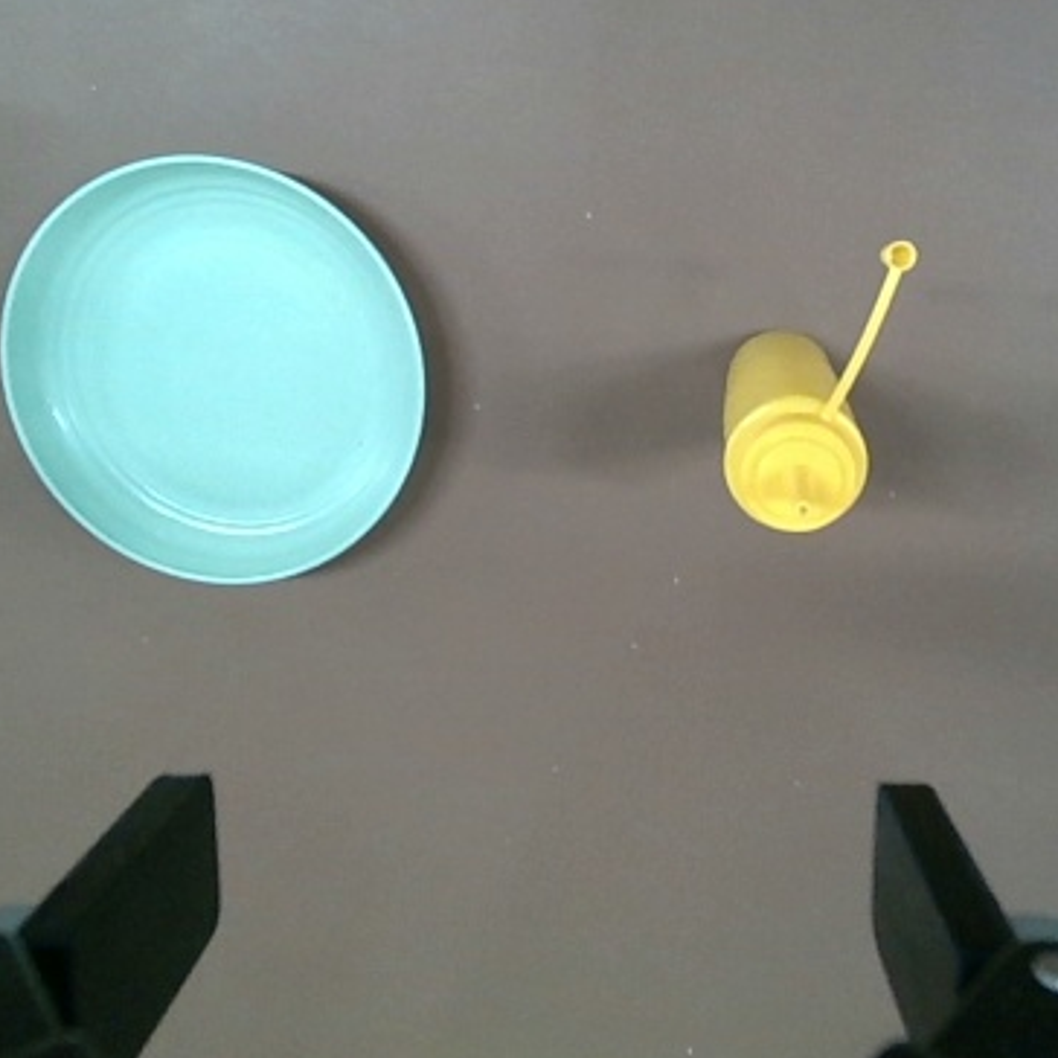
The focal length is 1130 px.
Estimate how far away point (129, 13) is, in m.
0.500
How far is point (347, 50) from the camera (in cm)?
49.6
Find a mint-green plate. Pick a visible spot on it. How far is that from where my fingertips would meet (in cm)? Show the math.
Where the fingertips would meet: at (555, 806), depth ≈ 16.4 cm
Mint-green plate: at (210, 350), depth ≈ 52.6 cm
Ahead = object depth - fingertip depth = 52.6 - 16.4 = 36.2 cm
Right of the fingertips ≈ -18.5 cm
Down from the fingertips ≈ -8.2 cm
Straight-line distance = √(ahead² + right² + down²) = √(36.2² + (-18.5)² + (-8.2)²) = 41.5 cm
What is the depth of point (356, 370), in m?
0.523
